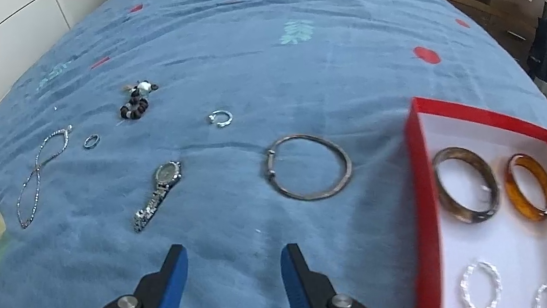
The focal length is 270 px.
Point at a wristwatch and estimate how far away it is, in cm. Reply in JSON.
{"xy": [168, 174], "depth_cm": 23.0}
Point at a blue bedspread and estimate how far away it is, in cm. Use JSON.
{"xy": [293, 33], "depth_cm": 35.6}
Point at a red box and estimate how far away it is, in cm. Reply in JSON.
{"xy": [434, 130], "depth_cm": 20.0}
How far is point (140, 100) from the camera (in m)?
0.29
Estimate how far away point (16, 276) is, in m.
0.20
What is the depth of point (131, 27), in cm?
52.4
